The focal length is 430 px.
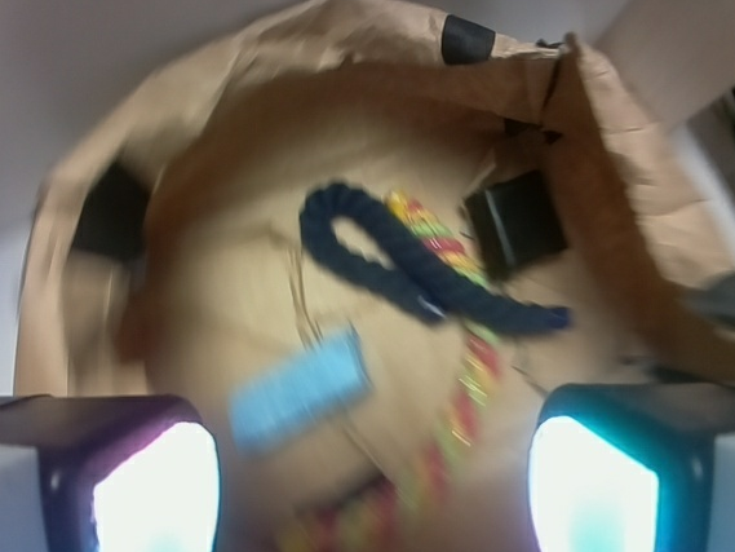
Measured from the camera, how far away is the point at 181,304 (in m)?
0.22

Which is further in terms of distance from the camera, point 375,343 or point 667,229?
point 375,343

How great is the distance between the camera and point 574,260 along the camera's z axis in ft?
0.77

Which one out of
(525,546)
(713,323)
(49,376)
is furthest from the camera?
(525,546)

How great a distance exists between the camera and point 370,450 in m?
0.21

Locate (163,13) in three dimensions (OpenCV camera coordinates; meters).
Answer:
(-0.073, -0.093, 0.143)

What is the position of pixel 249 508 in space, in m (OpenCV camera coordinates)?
(-0.057, 0.113, 0.201)

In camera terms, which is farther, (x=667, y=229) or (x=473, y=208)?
(x=473, y=208)

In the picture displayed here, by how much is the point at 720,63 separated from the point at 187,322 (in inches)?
11.87

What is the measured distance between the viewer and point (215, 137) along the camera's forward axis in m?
0.18

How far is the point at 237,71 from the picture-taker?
150 millimetres

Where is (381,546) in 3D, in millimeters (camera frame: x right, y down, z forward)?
(7, 131, 201)

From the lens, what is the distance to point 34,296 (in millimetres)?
117

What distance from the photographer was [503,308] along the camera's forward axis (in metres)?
0.20

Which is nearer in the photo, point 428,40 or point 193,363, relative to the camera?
point 428,40

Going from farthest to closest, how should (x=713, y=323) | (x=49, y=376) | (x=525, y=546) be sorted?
(x=525, y=546), (x=713, y=323), (x=49, y=376)

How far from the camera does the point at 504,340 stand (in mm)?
228

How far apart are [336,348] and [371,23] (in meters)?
0.13

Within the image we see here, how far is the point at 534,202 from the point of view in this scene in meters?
0.22

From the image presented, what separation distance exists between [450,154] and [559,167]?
6.0 centimetres

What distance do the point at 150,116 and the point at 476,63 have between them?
0.11m

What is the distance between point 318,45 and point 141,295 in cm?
15.0

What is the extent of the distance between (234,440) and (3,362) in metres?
0.13
